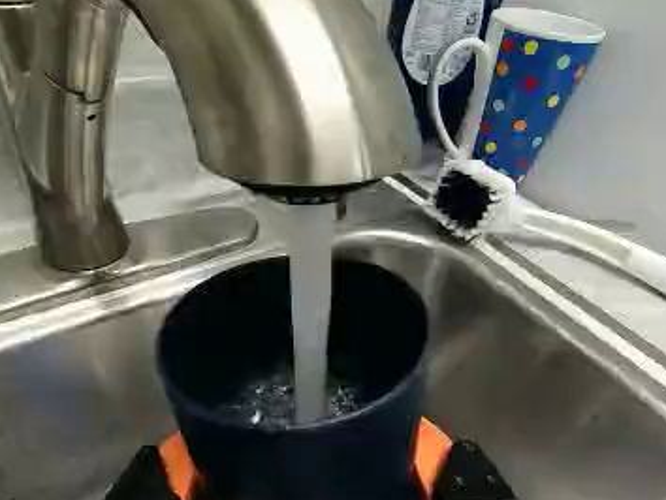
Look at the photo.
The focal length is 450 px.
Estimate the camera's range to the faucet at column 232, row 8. 10.3 cm
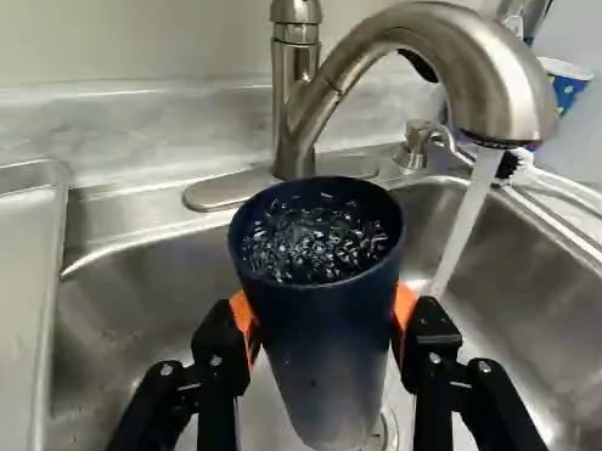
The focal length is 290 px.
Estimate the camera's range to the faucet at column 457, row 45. 14.4 cm
